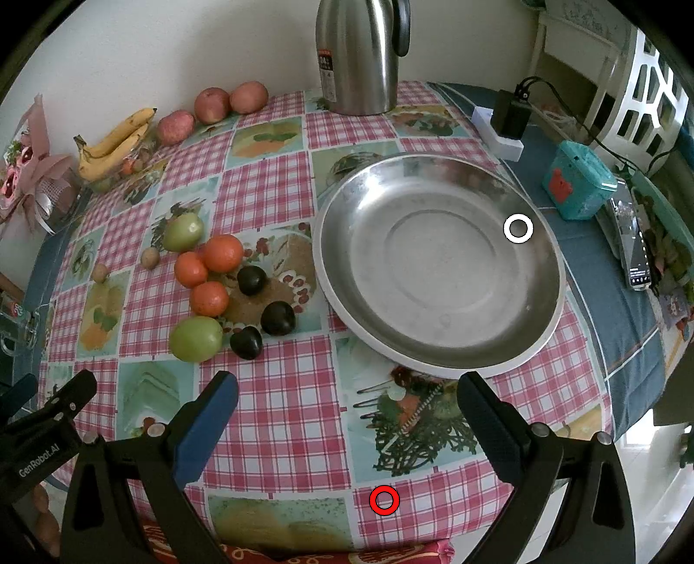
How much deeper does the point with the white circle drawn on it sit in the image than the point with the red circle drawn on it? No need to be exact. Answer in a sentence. From the camera, the point with the white circle drawn on it is more distant than the point with the red circle drawn on it by 79 mm.
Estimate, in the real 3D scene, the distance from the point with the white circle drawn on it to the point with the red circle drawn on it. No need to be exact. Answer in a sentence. The direct distance between the point with the white circle drawn on it and the point with the red circle drawn on it works out to 272 mm.
